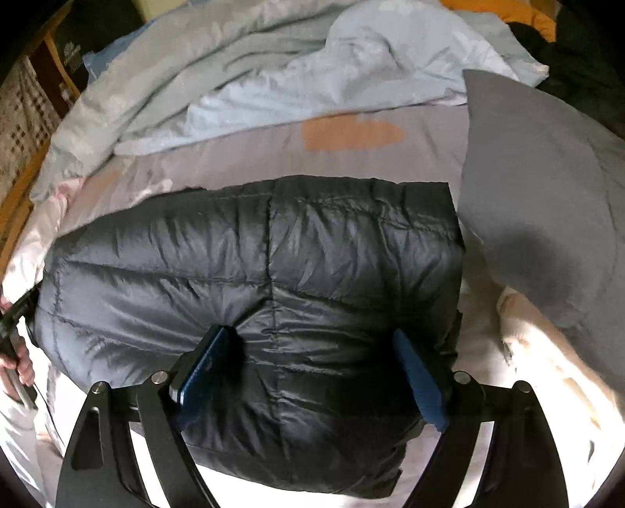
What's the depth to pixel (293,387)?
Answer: Approx. 3.6 in.
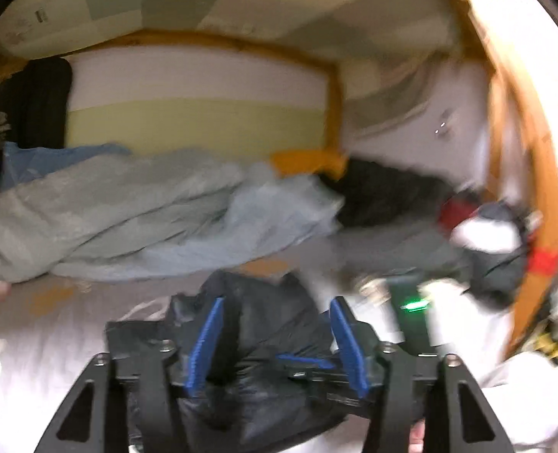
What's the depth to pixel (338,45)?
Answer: Approx. 32.4 in.
